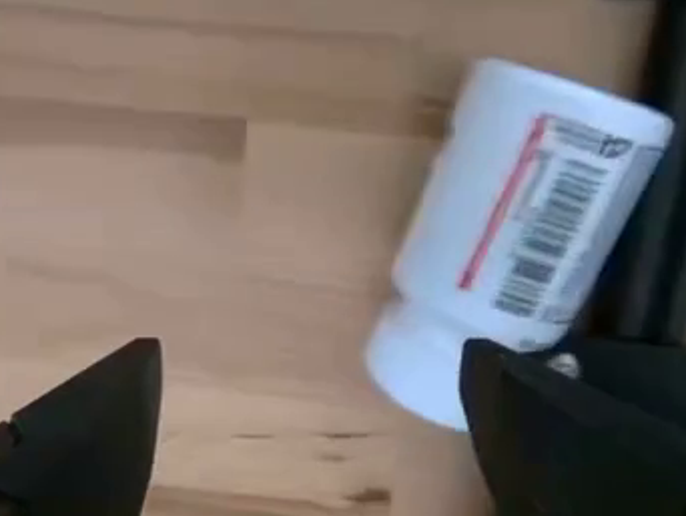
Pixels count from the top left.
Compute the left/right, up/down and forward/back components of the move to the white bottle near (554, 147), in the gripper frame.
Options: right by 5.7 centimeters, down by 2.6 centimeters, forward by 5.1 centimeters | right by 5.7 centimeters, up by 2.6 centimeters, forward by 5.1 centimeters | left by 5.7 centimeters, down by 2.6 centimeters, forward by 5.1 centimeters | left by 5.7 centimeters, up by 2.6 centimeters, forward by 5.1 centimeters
right by 5.7 centimeters, up by 2.6 centimeters, forward by 5.1 centimeters
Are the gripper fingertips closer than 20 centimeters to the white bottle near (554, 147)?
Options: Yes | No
Yes
